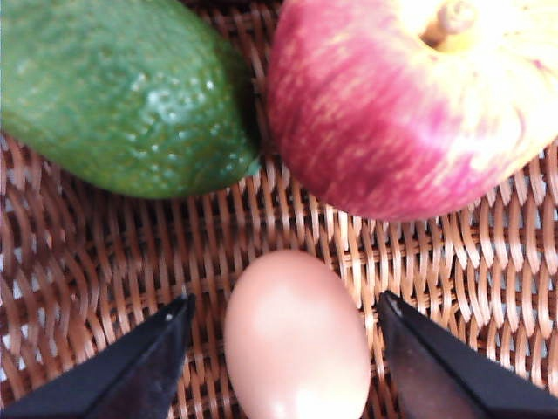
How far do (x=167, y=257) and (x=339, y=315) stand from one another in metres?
0.063

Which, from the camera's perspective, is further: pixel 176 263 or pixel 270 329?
pixel 176 263

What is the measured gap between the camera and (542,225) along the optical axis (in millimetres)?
120

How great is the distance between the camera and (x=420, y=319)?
0.105 meters

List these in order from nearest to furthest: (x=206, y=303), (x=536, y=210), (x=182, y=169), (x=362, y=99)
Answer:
(x=362, y=99)
(x=182, y=169)
(x=536, y=210)
(x=206, y=303)

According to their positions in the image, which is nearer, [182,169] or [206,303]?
[182,169]

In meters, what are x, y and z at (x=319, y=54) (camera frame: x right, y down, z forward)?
(0.005, -0.028, 0.072)

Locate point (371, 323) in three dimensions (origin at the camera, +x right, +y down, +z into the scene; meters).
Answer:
(0.030, 0.043, 0.148)

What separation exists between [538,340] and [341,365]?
68mm

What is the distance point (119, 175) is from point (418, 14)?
7.1 cm

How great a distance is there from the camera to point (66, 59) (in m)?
0.078

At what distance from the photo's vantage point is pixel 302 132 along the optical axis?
0.082 meters

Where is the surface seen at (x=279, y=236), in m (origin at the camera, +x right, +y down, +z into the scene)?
(-0.004, 0.010, 0.142)

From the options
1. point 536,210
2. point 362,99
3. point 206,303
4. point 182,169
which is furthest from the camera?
point 206,303

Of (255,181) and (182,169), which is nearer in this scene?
(182,169)

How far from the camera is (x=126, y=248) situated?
0.137 m

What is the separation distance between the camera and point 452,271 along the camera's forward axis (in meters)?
0.152

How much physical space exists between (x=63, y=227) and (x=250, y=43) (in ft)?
0.278

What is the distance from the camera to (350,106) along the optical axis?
0.072m

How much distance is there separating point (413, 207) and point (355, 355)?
5.1 cm

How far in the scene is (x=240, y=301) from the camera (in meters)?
0.114

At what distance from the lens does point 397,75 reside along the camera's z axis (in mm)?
69

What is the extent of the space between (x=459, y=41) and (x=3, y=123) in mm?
94
